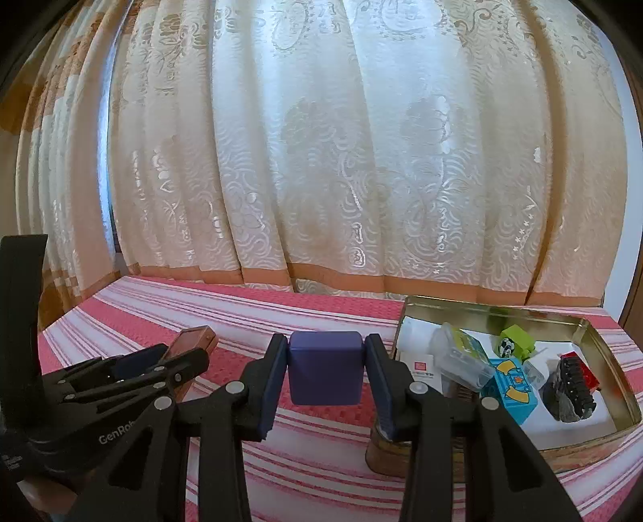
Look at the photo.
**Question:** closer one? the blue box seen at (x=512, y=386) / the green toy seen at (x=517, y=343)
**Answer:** The blue box.

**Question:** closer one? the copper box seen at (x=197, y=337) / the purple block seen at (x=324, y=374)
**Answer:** The purple block.

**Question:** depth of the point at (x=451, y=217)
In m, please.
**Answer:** Around 0.303 m.

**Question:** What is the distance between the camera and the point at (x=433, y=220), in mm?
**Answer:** Around 315 mm.

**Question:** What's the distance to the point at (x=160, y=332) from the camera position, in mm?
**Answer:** Around 298 mm.

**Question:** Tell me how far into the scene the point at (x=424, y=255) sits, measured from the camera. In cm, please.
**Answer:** Around 34.4 cm.

